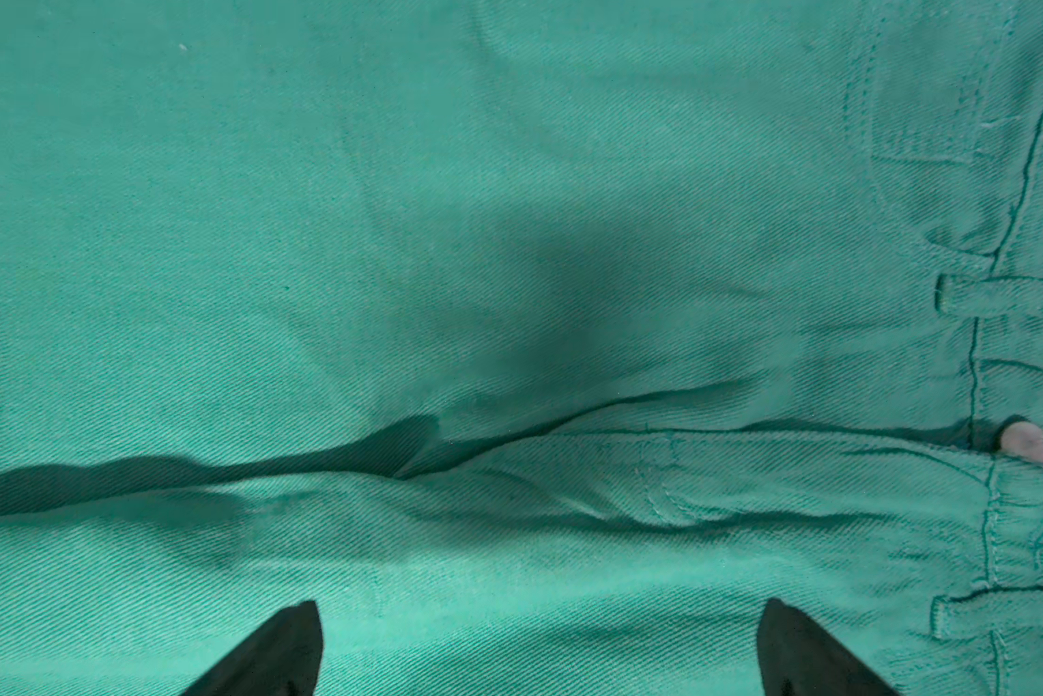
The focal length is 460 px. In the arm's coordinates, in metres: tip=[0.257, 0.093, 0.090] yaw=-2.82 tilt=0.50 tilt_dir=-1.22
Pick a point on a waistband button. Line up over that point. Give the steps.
Waistband button: pixel (1025, 442)
Where the gripper would land: (537, 523)
Error right in the picture ≈ 0.185 m
Error up in the picture ≈ 0.026 m
Picture right, in the arm's axes = (cos(yaw), sin(yaw)) = (cos(-2.82), sin(-2.82)) = (-0.949, -0.316)
Picture up, in the arm's axes = (-sin(yaw), cos(yaw)) = (0.316, -0.949)
Move = error right × picture right + error up × picture up = 0.185 × (-0.949, -0.316) + 0.026 × (0.316, -0.949) = (-0.167, -0.083) m
New position = tip + move = (0.257, 0.093) + (-0.167, -0.083) = (0.090, 0.010) m
Length of the move = √((-0.167)² + (-0.083)²) = 0.186 m
Lined up to begin with (within 0.02 m)? 0.186 ≥ 0.02, so no
